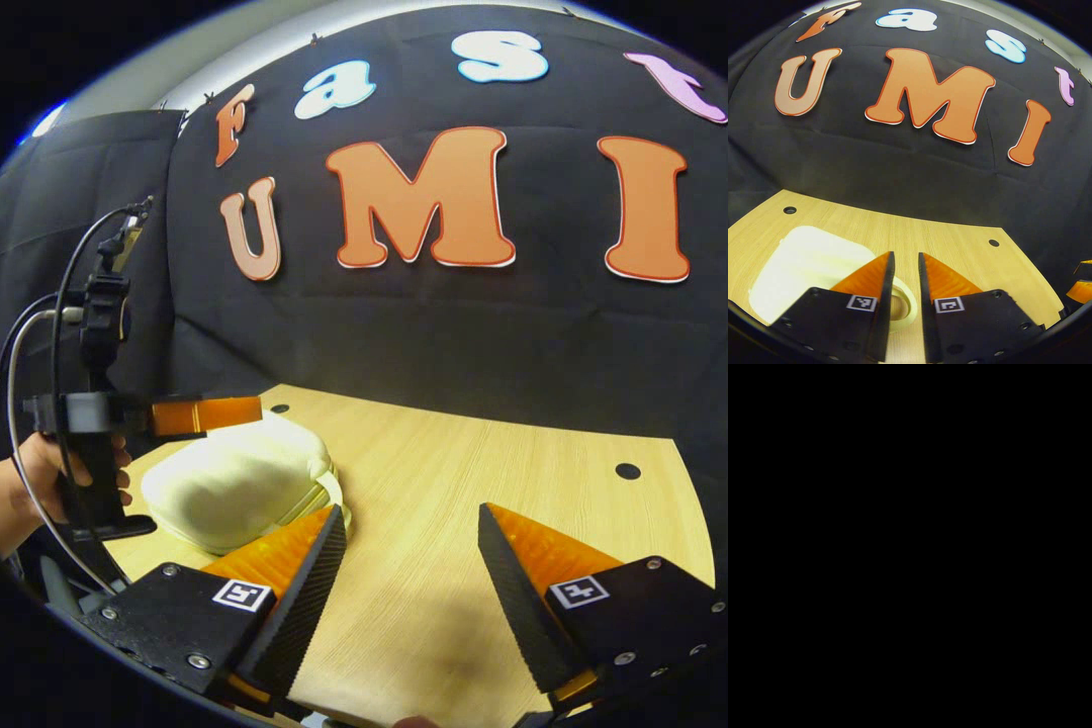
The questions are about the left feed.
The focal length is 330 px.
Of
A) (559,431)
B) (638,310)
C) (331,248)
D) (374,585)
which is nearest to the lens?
(374,585)

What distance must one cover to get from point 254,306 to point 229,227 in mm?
287

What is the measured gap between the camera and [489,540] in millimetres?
123

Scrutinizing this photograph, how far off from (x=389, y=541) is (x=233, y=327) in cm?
89.4

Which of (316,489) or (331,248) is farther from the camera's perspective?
(331,248)

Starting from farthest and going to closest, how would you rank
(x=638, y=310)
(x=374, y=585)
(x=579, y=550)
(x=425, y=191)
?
(x=425, y=191) > (x=638, y=310) > (x=374, y=585) > (x=579, y=550)

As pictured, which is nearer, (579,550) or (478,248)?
(579,550)

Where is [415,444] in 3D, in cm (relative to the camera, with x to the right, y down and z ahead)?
(10.2, 18.7, 64.1)

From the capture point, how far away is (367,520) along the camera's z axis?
451 millimetres

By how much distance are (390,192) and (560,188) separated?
31.6cm

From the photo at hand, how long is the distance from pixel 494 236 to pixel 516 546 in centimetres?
54.0

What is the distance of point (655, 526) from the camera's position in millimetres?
275

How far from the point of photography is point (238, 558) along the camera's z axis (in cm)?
9.9

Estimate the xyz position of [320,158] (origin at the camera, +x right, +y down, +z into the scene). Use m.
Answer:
(-0.116, -0.514, 0.578)

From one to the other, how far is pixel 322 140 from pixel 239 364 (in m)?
0.839

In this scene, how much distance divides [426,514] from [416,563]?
0.346 feet

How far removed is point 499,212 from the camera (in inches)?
18.15

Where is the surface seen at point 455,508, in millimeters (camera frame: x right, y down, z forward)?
(137, 256, 447)

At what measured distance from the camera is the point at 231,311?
0.993 metres

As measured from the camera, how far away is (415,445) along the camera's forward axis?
2.091ft

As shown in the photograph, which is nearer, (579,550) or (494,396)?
(579,550)

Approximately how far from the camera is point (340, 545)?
139 millimetres

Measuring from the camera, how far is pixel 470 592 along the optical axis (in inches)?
11.35
